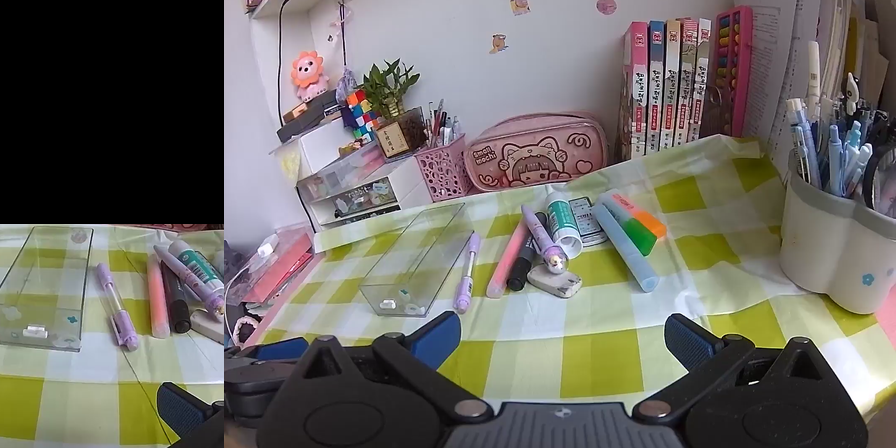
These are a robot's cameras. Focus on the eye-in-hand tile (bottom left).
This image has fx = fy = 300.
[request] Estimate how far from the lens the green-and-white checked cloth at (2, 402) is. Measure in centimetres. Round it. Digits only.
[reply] 21
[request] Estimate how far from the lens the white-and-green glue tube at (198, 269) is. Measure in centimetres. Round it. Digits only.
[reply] 33
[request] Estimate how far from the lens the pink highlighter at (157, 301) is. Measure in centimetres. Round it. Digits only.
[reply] 30
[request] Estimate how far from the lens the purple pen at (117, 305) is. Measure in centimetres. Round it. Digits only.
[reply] 29
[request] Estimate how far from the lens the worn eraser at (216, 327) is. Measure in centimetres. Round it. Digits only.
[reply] 28
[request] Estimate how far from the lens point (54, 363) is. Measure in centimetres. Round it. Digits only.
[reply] 24
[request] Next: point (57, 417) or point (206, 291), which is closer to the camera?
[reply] point (57, 417)
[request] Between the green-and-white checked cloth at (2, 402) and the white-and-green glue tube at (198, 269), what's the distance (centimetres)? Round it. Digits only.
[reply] 25
